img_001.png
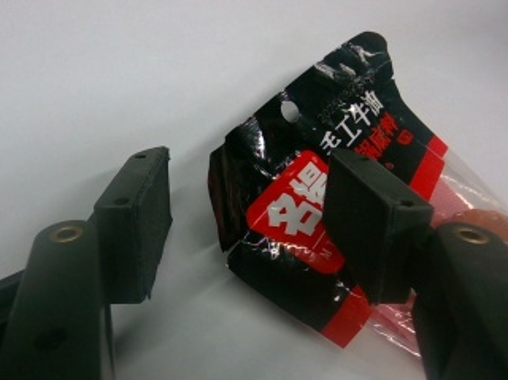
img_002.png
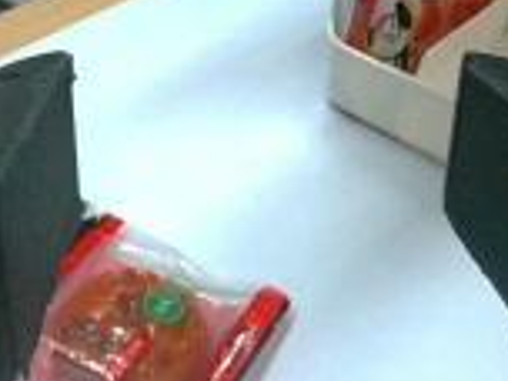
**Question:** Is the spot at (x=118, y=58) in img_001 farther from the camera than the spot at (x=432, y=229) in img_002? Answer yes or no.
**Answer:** No.

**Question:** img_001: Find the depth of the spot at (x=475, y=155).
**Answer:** 18.0 cm.

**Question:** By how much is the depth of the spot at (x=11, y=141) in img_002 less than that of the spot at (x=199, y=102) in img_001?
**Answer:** 5.6 cm.

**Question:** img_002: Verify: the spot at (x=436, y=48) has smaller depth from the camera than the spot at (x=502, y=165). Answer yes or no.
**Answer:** No.

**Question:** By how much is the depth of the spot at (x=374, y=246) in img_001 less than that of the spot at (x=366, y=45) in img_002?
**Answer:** 33.4 cm.

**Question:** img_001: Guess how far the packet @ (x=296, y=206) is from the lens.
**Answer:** 11.1 cm.

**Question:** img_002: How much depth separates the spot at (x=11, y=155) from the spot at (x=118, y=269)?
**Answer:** 24.4 cm.

